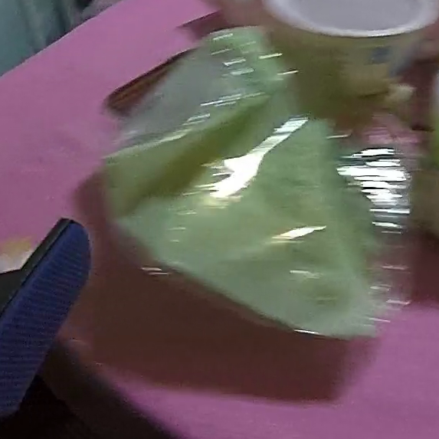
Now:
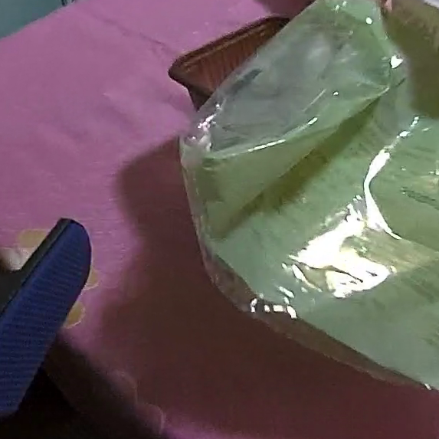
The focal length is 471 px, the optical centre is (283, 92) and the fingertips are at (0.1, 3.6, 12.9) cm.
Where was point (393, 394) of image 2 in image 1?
[286, 342]
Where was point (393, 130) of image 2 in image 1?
[273, 131]
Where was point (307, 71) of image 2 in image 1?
[199, 90]
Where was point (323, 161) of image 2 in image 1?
[211, 158]
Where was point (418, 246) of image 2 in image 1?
[295, 221]
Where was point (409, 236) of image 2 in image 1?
[287, 213]
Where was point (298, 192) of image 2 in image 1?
[190, 181]
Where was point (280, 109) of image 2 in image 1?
[173, 120]
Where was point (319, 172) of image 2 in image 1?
[208, 166]
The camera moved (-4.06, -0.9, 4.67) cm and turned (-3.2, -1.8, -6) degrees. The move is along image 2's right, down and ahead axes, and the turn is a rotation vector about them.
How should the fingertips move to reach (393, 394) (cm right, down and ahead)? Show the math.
Match in image 1: (286, 342)
Lens distortion: too large to triangulate
Depth ≈ 14.1 cm
Right of the camera ≈ 4.0 cm
Down from the camera ≈ 10.9 cm
Offset = (right, down, depth) − fingertips = (4.0, 10.9, 14.1) − (0.1, 3.6, 12.9) = (3.9, 7.3, 1.2) cm
Between the fingers? no
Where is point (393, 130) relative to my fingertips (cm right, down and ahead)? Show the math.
Match in image 1: (273, 131)
Lens distortion: small
Without the rotation = (273, 131) rotated by (3.2, 1.8, 6) degrees = (285, 104)
Shift in x = 285 − 393 = -108 px
Pixels from centre = 285 − 283 = 2 px
Depth = (focal length × move right − pixels from centre × move ahead) / shift = (471 × (-4.06) − 2 × 4.67) / (-108) = (-1912.26 − 9.34) / (-108) = -1921.6 / (-108) = 17.8 cm
Right of the camera = (x − centre x) × depth / focal length = (393 − 283) × 17.8 / 471 = 4.2 cm
Down from the camera = (y − centre y) × depth / focal length = (130 − 92) × 17.8 / 471 = 1.4 cm
Offset = (right, down, depth) − fingertips = (4.2, 1.4, 17.8) − (0.1, 3.6, 12.9) = (4.1, -2.2, 4.9) cm
Between the fingers? no
